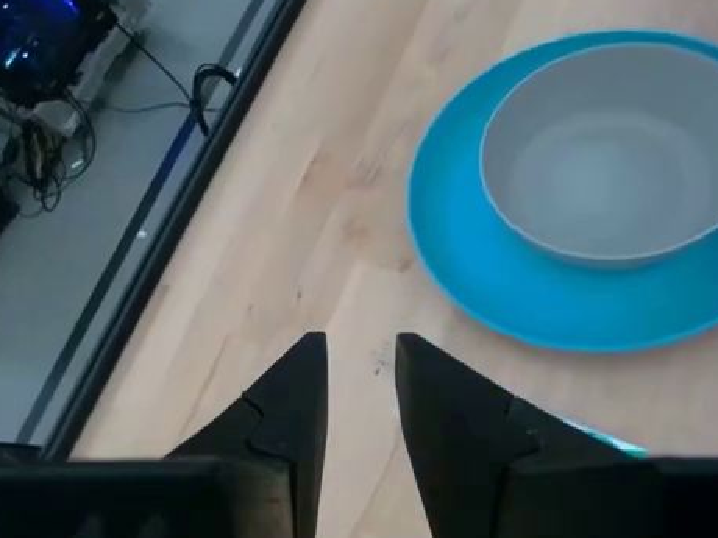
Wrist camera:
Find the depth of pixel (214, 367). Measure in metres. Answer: Roughly 0.453 metres
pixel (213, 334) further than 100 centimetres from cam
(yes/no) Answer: No
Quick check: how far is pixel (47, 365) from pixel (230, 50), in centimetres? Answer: Roughly 141.0 centimetres
